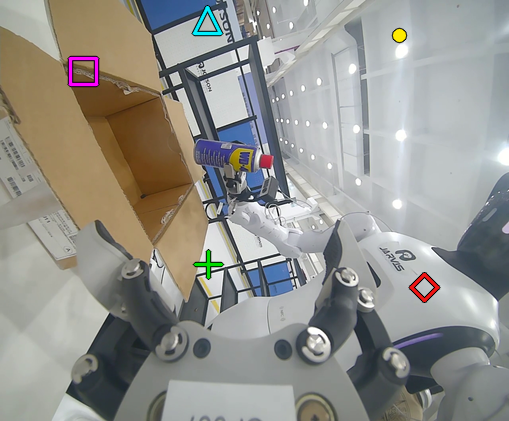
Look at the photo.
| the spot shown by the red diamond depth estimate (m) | 0.31 |
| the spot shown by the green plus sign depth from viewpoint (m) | 2.53 |
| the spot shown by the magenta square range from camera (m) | 0.21 |
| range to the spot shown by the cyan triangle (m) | 2.30 |
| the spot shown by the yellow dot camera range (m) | 3.16 |
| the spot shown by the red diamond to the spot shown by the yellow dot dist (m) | 5.17 |
